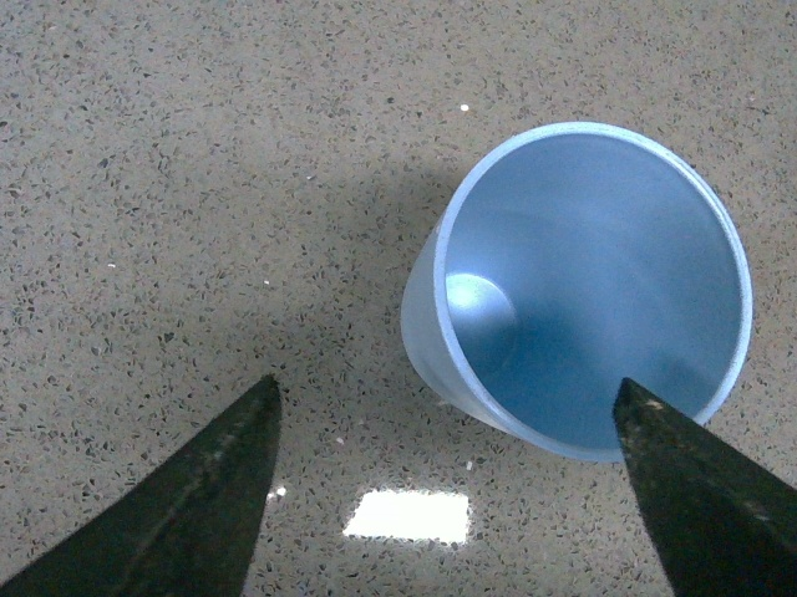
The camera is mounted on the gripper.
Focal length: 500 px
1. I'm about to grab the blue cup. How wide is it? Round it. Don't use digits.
three inches
